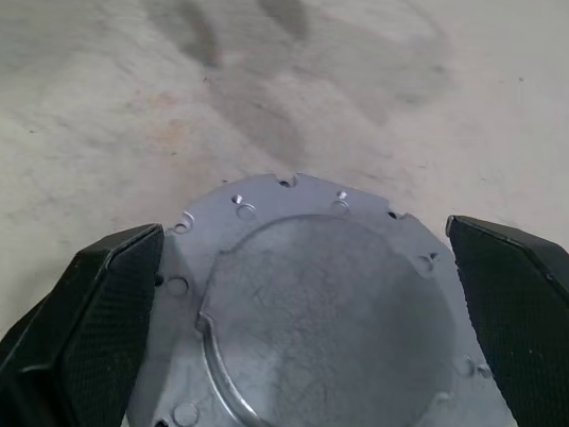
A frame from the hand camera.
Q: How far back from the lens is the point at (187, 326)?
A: Around 9.1 centimeters.
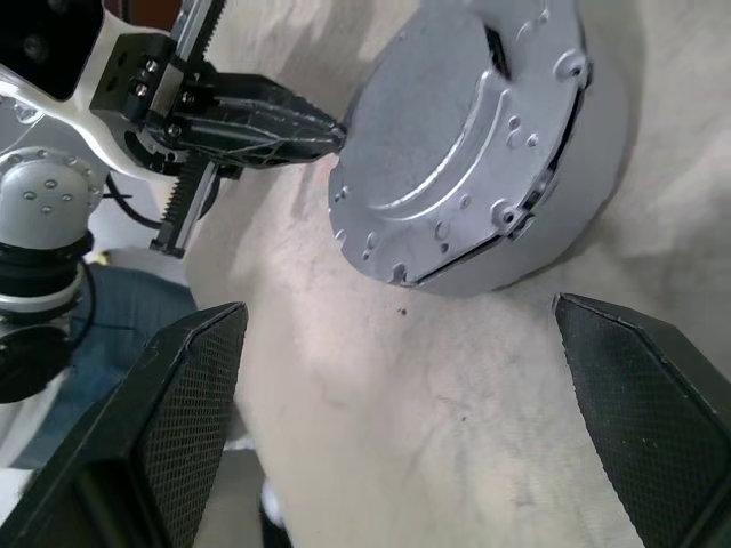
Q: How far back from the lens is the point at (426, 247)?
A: Around 12.1 centimeters.
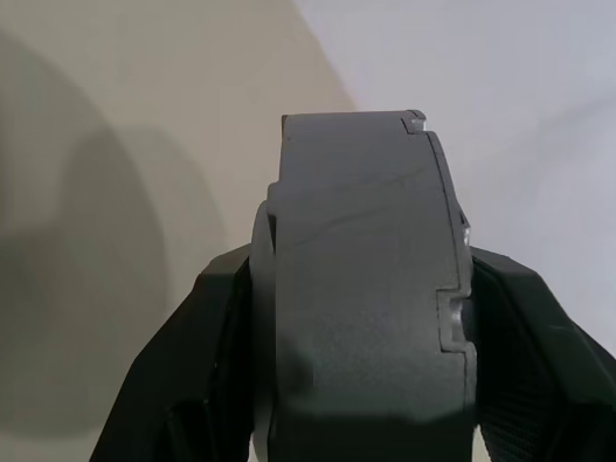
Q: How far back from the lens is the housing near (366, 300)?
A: Around 7.1 centimeters.
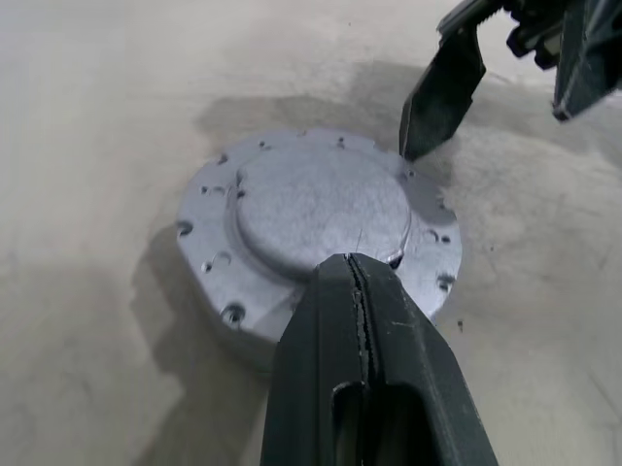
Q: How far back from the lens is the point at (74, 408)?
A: Around 11.1 centimeters.
